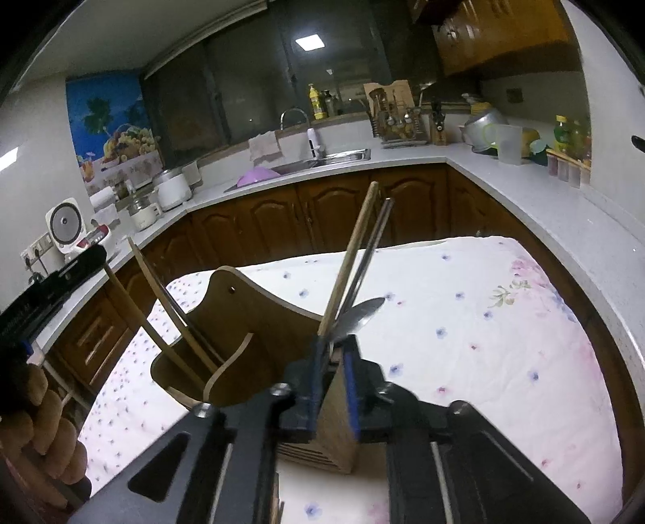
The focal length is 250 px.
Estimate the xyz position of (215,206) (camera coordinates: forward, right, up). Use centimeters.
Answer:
(124.9, -62.7, 39.5)

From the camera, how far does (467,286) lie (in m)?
0.33

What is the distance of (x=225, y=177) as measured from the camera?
1708 mm

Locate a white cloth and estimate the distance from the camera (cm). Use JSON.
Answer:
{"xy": [464, 323], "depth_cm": 28.6}

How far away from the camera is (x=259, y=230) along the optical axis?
4.274ft

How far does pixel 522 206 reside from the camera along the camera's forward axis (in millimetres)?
406

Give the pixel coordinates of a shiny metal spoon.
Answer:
(359, 317)

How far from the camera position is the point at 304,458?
161 millimetres

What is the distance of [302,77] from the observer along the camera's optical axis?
1341 mm

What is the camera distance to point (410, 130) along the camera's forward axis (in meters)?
1.19

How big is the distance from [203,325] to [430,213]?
3.738 ft

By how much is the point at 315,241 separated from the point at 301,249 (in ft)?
0.30

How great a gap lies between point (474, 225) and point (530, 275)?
20.49 inches

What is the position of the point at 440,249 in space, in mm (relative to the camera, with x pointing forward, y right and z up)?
(409, 200, 49)

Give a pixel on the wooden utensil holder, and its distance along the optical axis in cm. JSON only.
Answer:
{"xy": [242, 335], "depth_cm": 17.9}

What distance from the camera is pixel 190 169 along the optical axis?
5.392 feet

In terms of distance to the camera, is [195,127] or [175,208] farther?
[195,127]

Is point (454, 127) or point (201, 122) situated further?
point (201, 122)

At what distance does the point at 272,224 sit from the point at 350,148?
727mm

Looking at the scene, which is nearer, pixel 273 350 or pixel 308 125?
pixel 273 350
